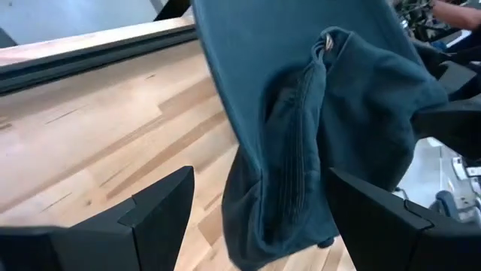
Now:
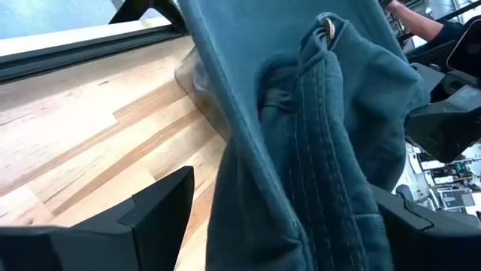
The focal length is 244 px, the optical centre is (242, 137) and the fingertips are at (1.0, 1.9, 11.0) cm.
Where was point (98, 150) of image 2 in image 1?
[146, 140]
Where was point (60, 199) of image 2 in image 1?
[113, 184]
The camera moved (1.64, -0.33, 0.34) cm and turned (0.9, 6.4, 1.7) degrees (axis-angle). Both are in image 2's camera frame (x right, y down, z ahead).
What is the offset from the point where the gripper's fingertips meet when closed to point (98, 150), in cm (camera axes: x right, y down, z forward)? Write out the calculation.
In image 1: (146, 140)
Lens distortion: small
With the camera's turn undone = (146, 140) rotated by (-0.9, -6.4, -1.7) degrees = (113, 148)
Shift in x = 113 - 98 = 15 px
Pixels from centre = 113 - 242 = -129 px
Depth = (focal length * move right - pixels from centre * move ahead) / shift = (244 * 1.64 - (-129) * 0.34) / 15 = (400.16 - (-43.86)) / 15 = 444.02 / 15 = 29.6 cm
Right of the camera: about -17.6 cm
Down from the camera: about 1.5 cm
Offset = (right, down, depth) - fingertips = (-17.6, 1.5, 29.6) - (1.0, 1.9, 11.0) = (-18.6, -0.4, 18.6) cm
Would closing now pinch that exact spot? no
